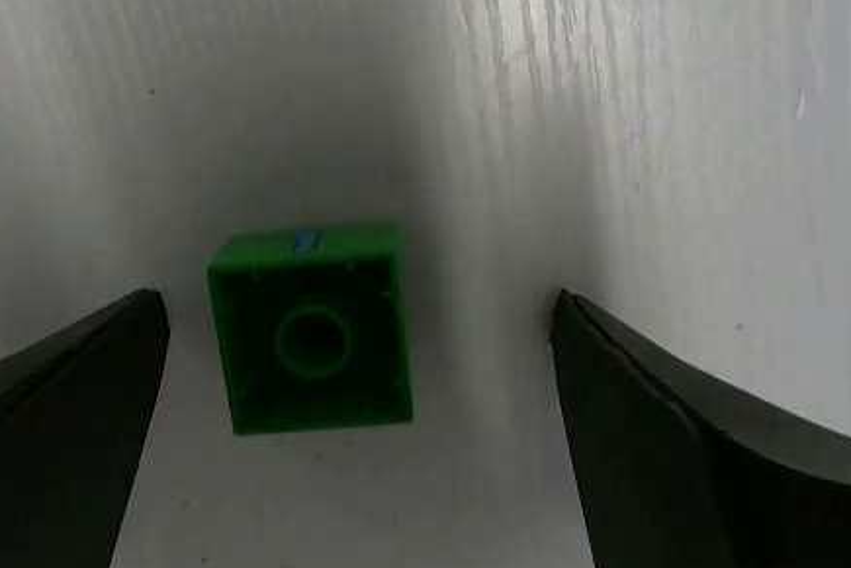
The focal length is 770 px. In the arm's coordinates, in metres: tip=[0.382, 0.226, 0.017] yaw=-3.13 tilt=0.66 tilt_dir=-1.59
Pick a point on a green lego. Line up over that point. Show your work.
Green lego: at (304, 300)
Spot straight below the gripper: (357, 310)
Error right in the picture ≈ -0.008 m
Error up in the picture ≈ 0.008 m
Picture right, in the arm's axes = (cos(yaw), sin(yaw)) = (cos(-3.13), sin(-3.13)) = (-1.000, -0.012)
Picture up, in the arm's axes = (-sin(yaw), cos(yaw)) = (0.012, -1.000)
Move = error right · picture right + error up · picture up = -0.008 · (-1.000, -0.012) + 0.008 · (0.012, -1.000) = (0.008, -0.008) m
Target = tip + move = (0.382, 0.226) + (0.008, -0.008) = (0.390, 0.218) m
Length of the move = √(0.008² + (-0.008)²) = 0.011 m
Lined up to begin with (within 0.02 m)? 0.011 < 0.02, so yes
